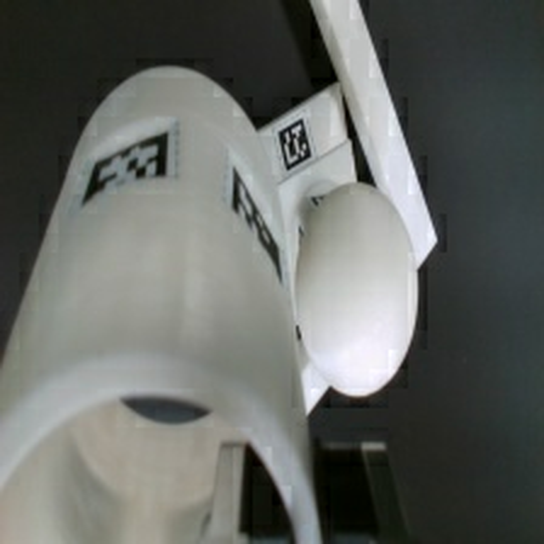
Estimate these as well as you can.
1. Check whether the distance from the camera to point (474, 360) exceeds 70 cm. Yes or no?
no
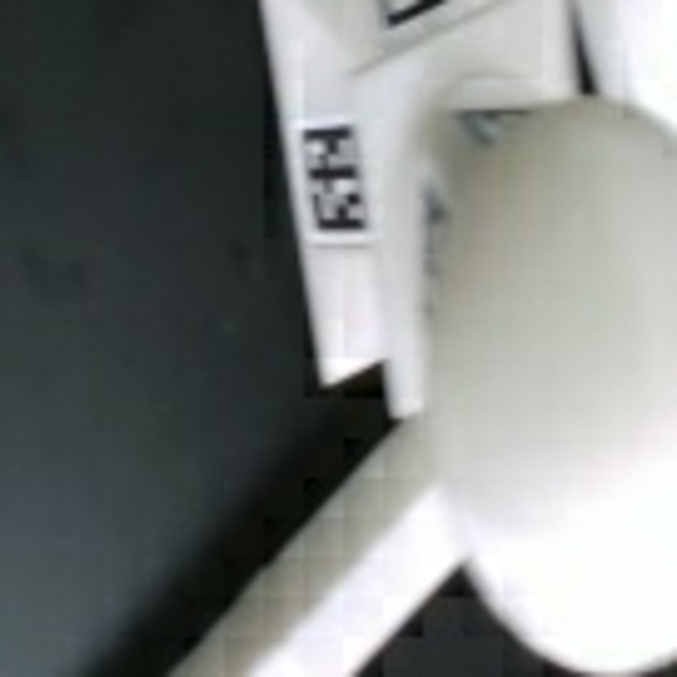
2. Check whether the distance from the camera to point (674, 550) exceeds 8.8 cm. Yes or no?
yes
